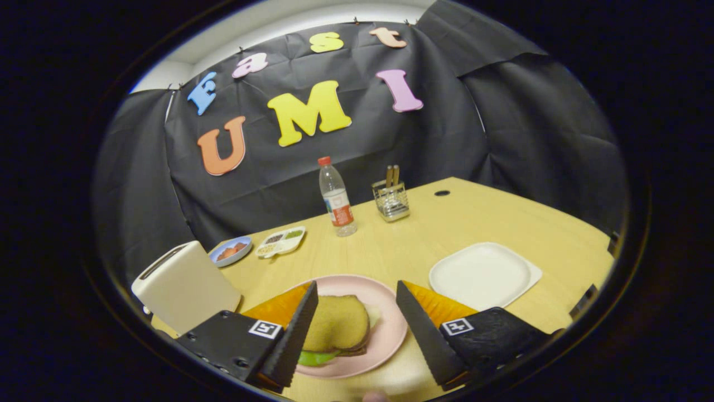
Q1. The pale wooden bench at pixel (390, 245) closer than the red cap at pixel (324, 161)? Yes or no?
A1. yes

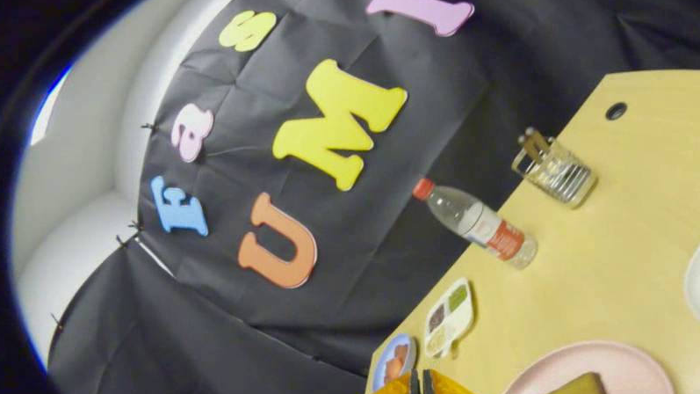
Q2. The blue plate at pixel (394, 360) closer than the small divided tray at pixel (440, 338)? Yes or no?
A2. no

